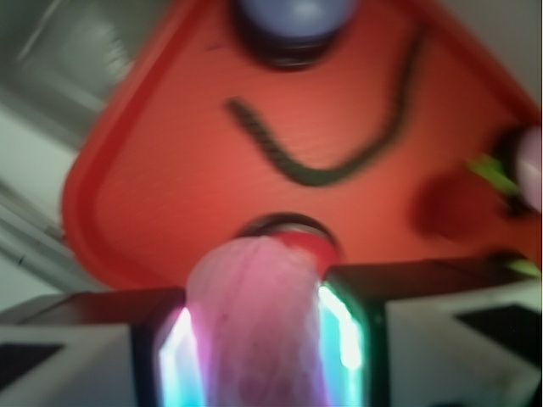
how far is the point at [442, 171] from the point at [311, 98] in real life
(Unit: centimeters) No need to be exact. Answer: 12
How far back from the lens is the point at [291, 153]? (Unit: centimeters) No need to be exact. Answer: 20
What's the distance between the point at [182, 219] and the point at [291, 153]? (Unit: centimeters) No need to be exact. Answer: 9
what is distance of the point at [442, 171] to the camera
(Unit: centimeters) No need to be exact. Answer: 21
